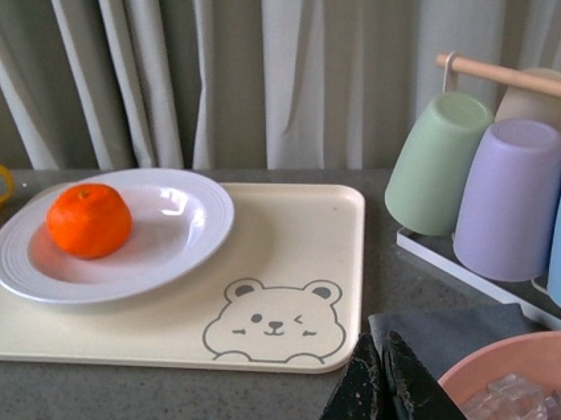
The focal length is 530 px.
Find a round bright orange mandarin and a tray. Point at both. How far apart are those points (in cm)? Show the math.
Round bright orange mandarin: pixel (89, 218), depth ~ 48.1 cm
Tray: pixel (271, 304), depth ~ 45.6 cm
Offset across the image ~ 18.7 cm
Depth offset = 48.1 - 45.6 = 2.5 cm
Straight-line distance = sqrt(offset across the image**2 + depth offset**2) = sqrt(18.7**2 + 2.5**2) = 18.9 cm
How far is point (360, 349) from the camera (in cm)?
9.3
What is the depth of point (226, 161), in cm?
68.6
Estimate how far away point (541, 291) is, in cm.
42.1
